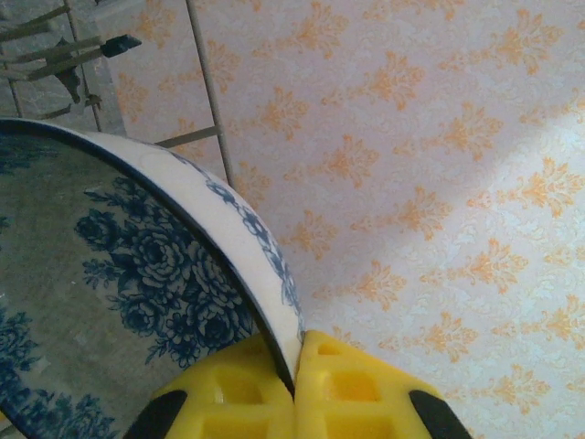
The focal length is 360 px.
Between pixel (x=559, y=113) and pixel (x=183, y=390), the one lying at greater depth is pixel (x=559, y=113).
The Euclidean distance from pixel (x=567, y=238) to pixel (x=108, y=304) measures 40.9 cm.
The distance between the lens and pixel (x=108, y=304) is 13.2 cm.
